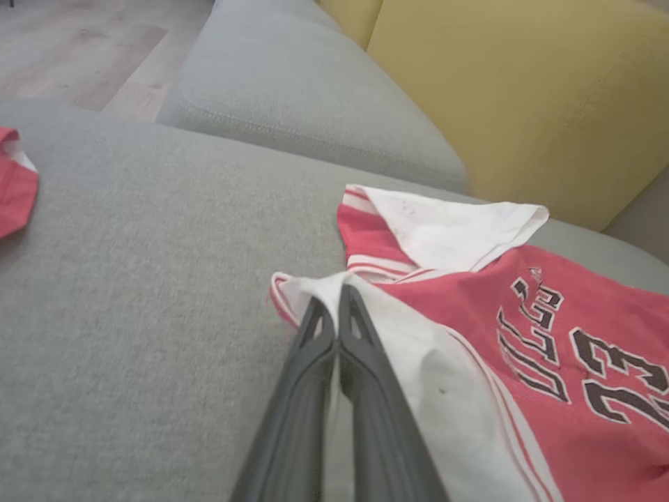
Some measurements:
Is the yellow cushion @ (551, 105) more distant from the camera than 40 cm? yes
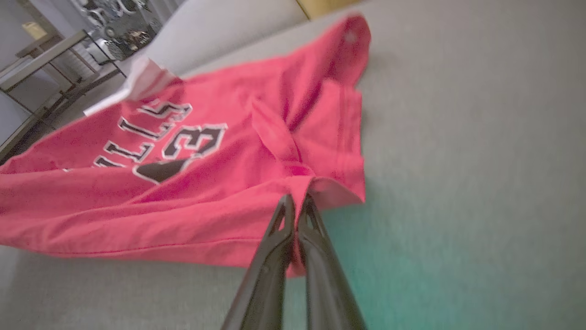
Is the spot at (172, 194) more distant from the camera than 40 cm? no
